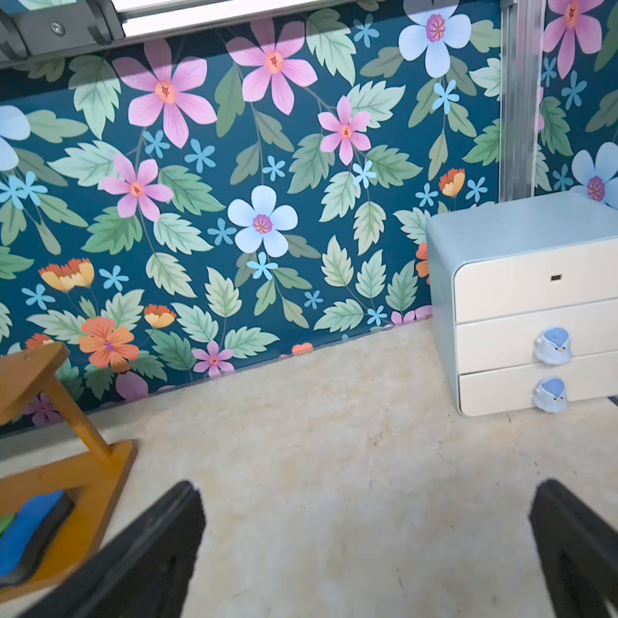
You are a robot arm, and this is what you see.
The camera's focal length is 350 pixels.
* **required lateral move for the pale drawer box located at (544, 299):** right
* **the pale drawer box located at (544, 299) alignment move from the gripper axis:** 15 cm to the right and 4 cm down
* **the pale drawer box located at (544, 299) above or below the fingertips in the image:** above
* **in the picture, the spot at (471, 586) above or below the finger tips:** below
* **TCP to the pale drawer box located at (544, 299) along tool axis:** 19 cm
